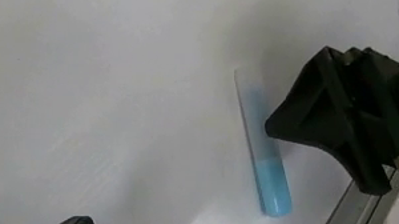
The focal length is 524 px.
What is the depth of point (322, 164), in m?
0.467
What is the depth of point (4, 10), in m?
0.302
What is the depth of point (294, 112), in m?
0.367
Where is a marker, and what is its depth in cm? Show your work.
Position in the image: (261, 151)
Edges: (248, 70), (278, 216)
Size in the image = √((278 - 248)² + (216 - 70)²) = 149 px
Actual size ≈ 11.9 cm
Distance from the camera = focal length × actual size / size in the image = 524 × 11.9 / 149 = 41.8 cm
